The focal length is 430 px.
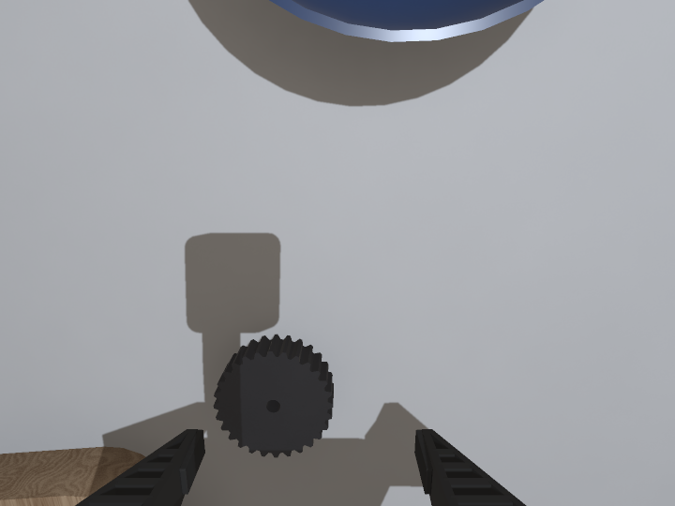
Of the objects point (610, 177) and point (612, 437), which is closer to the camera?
point (610, 177)

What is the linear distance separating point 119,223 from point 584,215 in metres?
0.203

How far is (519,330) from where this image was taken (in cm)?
19.9

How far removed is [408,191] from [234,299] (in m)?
0.092

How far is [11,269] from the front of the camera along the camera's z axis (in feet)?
0.633

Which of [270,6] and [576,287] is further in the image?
[576,287]

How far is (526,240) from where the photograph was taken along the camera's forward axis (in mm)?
189

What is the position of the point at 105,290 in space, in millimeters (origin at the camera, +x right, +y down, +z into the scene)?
(-106, 17, 195)

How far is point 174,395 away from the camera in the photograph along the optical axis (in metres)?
0.208

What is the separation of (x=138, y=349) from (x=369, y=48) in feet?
0.556

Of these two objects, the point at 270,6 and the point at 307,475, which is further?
the point at 307,475

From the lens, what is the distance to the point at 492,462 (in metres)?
0.216

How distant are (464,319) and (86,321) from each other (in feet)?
0.575

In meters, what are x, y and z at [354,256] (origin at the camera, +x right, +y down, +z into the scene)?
(0.008, 0.001, 0.191)

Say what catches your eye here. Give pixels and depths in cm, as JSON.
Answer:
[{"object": "gear", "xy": [281, 381], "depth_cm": 18.6}]

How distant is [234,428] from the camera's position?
0.629 feet

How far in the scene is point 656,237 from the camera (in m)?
0.188

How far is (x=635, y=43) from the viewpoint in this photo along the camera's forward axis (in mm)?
170
